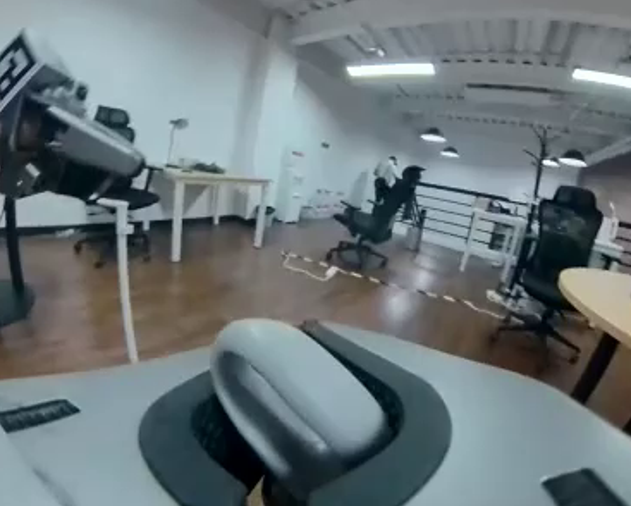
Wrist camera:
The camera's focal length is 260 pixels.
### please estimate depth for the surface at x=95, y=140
0.17 metres

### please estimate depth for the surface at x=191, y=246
2.75 metres

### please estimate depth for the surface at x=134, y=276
1.93 metres

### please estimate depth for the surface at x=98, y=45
1.61 metres

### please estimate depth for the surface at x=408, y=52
3.53 metres

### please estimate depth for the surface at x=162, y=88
2.35 metres

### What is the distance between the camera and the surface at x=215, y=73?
2.75 metres

